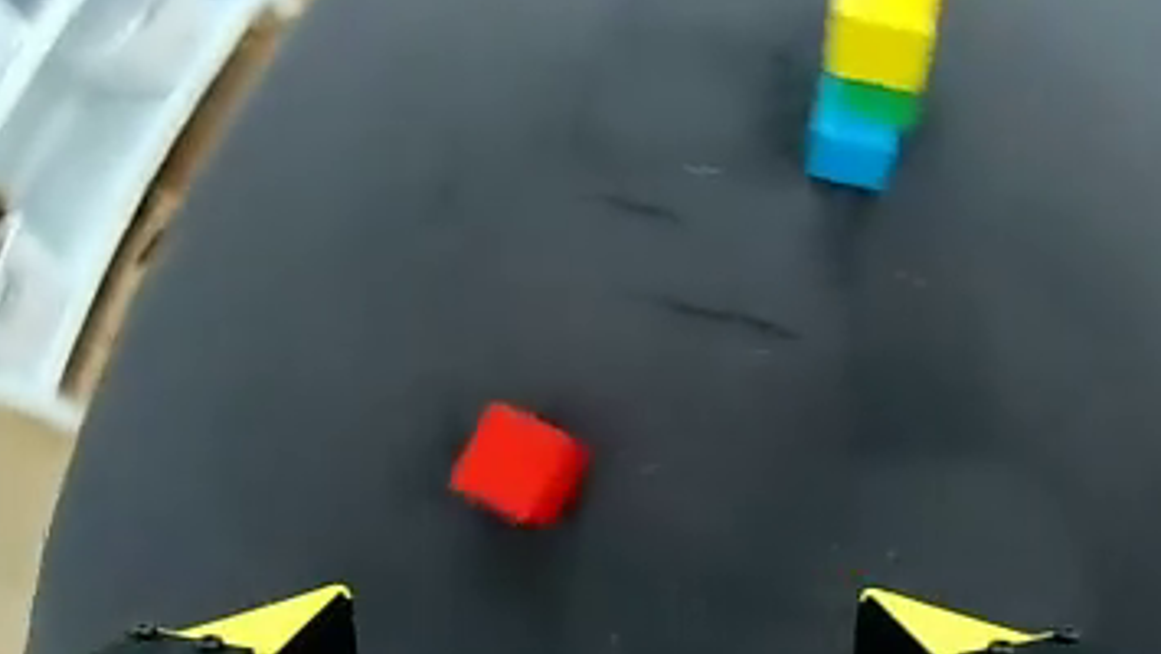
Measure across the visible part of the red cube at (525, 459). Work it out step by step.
Physical size ≈ 3.3 cm
Edges: (498, 514), (543, 424)
Apparent size = sqrt((543 - 498)^2 + (514 - 424)^2) = 101 px
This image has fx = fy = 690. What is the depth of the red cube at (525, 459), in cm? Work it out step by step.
Distance = focal length * physical size / apparent size = 690 * 3.3 / 101 = 22.5 cm
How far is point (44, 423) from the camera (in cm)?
123.2
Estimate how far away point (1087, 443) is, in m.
0.204
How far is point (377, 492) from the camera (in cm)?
25.5
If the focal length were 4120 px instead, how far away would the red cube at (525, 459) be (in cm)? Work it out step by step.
Distance = focal length * physical size / apparent size = 4120 * 3.3 / 101 = 134.6 cm
